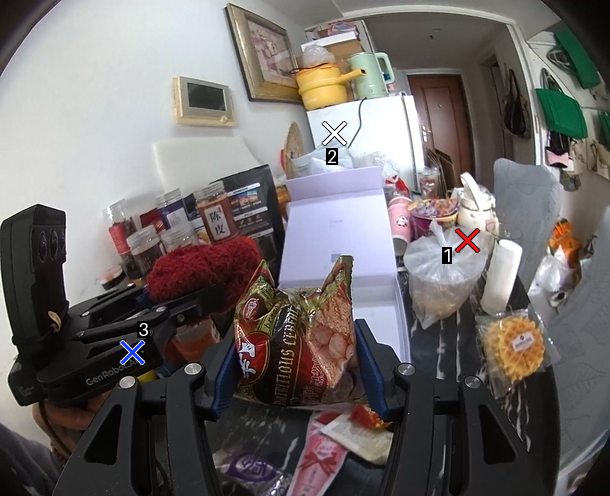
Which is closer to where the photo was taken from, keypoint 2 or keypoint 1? That would be keypoint 1.
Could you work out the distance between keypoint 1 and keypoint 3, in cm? They're about 42.9 cm apart.
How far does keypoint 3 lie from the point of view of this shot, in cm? About 8.5 cm.
